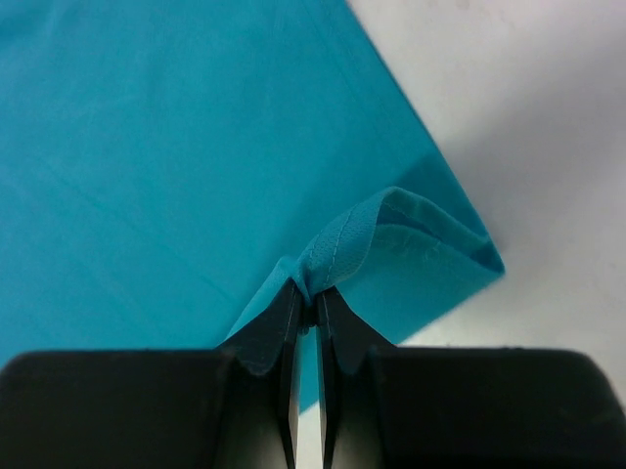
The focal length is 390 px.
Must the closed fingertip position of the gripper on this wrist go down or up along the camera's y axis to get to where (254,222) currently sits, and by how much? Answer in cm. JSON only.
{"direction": "up", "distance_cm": 2.5}

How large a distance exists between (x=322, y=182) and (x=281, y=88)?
0.168 feet

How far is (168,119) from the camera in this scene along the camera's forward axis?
8.45 inches

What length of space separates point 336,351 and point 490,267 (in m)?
0.14

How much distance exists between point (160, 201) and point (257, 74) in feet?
0.31

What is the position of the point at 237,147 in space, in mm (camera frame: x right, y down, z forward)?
(-40, -46, 207)

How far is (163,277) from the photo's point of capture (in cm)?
24.4

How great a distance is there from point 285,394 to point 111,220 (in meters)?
0.21

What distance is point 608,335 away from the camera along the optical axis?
7.06 inches

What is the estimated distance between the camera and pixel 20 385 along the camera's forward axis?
0.104ft

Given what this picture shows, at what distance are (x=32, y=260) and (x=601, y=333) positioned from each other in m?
0.35

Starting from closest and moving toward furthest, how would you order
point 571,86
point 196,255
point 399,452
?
point 399,452 < point 571,86 < point 196,255

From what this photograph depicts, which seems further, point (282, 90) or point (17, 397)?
point (282, 90)

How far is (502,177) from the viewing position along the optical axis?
17.5cm

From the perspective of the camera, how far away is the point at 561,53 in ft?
0.51

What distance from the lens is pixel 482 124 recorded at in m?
0.17

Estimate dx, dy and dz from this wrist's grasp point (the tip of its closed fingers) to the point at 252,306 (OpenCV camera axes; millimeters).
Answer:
(-32, 25, 80)

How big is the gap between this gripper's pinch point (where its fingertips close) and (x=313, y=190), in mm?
66

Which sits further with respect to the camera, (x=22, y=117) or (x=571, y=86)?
(x=22, y=117)

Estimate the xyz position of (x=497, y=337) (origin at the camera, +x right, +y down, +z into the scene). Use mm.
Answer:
(95, 53, 195)

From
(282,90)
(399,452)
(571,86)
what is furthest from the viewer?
(282,90)

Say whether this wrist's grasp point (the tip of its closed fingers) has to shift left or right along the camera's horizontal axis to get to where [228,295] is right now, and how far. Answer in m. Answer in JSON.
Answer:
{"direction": "left", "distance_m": 0.047}

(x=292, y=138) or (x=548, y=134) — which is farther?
(x=292, y=138)

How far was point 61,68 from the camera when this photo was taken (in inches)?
8.87

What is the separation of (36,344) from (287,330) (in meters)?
0.30

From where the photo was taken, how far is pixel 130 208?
0.24 meters

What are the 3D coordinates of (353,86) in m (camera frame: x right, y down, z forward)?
(0.020, -0.070, 0.182)
